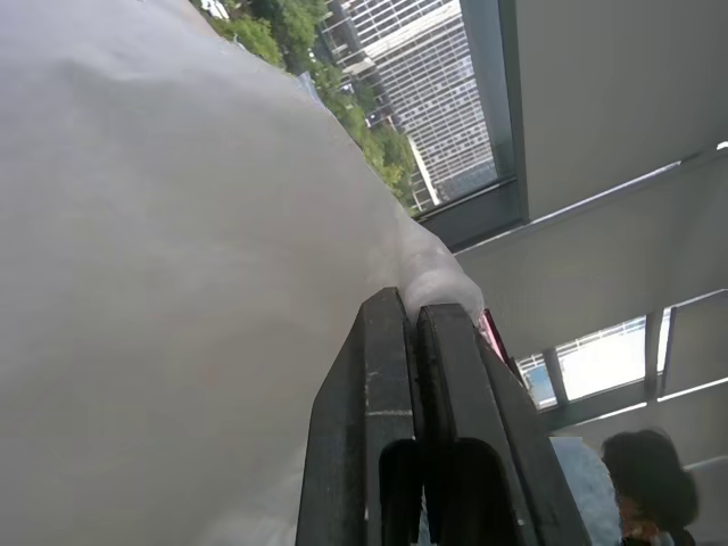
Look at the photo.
What is the distance between the camera and pixel (361, 312) (mm)? A rough figure will do.
84 millimetres
How far off is pixel (330, 429) from whoever took this picture (mm)? A rough figure will do.
63 millimetres
Please estimate how far pixel (381, 399) lies from pixel (396, 309). In mm, please. A rough figure will do.
24 millimetres
